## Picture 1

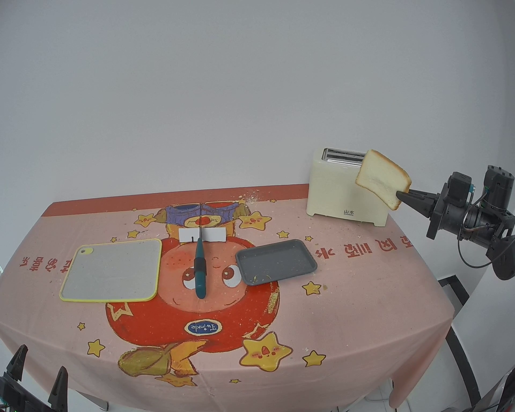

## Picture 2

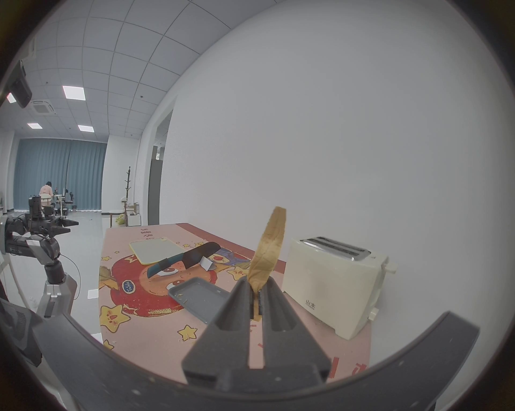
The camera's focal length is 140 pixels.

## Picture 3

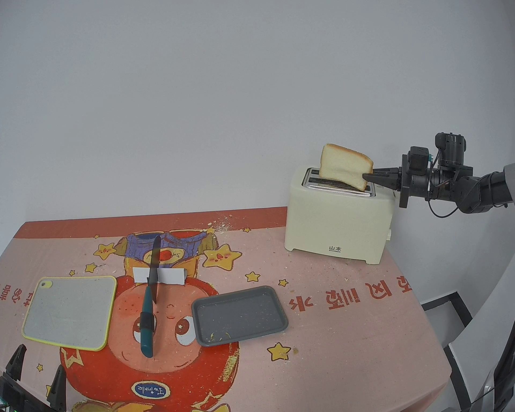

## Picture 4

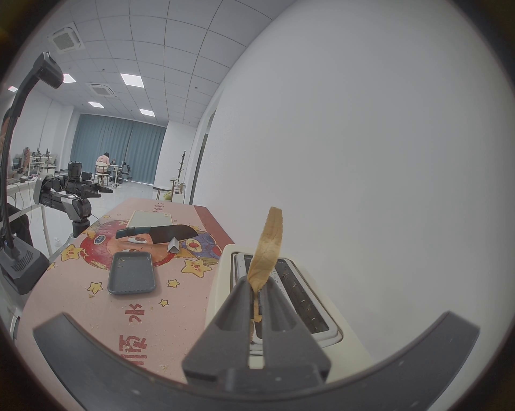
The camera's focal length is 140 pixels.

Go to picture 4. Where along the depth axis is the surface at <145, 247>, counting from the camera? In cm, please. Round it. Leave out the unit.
36
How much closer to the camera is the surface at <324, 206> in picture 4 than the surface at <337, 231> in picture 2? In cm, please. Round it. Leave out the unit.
16
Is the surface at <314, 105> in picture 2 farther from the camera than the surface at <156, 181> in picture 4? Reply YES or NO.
NO
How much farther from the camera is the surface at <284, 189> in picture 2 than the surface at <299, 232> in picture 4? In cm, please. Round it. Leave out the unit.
24
